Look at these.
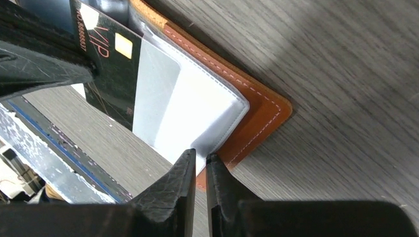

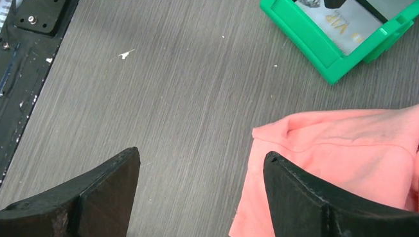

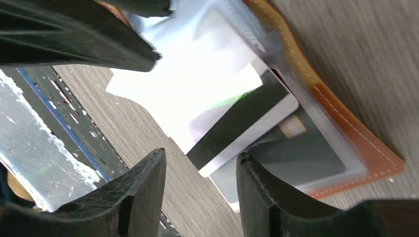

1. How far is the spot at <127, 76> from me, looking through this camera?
Roughly 6.5 inches.
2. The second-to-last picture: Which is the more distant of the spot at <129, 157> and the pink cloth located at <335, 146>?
The pink cloth located at <335, 146>.
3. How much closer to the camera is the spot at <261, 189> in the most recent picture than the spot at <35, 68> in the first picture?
1.7 inches.
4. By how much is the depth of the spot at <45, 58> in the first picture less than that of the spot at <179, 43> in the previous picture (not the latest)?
8.7 inches.
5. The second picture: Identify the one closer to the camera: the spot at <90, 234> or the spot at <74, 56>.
The spot at <90, 234>.
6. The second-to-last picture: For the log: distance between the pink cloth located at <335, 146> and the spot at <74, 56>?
Roughly 13.2 inches.
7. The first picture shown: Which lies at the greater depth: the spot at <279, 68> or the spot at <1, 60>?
The spot at <1, 60>.
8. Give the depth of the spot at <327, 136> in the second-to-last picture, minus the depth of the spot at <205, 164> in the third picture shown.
3.9 inches.
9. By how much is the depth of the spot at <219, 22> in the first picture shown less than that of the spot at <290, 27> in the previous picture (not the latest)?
7.7 inches.
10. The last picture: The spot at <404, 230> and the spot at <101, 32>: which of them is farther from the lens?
The spot at <101, 32>.
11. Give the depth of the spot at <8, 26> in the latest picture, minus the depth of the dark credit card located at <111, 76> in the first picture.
-2.4 inches.
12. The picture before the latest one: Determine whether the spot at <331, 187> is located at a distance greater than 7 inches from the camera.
No.
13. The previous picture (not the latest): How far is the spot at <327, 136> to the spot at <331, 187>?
Roughly 7.1 inches.
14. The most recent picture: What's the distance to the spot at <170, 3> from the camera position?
Roughly 4.4 inches.
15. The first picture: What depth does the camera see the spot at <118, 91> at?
Roughly 5.8 inches.
